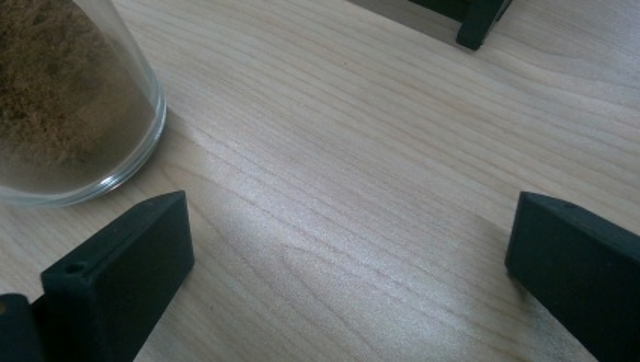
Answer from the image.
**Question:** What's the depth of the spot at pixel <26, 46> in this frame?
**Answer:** The camera is 3.4 in from the spot at pixel <26, 46>.

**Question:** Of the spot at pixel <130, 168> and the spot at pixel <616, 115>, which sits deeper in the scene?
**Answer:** I'd go with the spot at pixel <616, 115>.

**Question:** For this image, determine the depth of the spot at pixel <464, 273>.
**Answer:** 4.6 in or so.

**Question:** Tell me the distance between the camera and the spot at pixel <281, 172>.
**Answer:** 5.3 in or so.

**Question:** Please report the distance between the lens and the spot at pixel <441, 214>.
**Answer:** The spot at pixel <441, 214> sits about 5.0 in away.

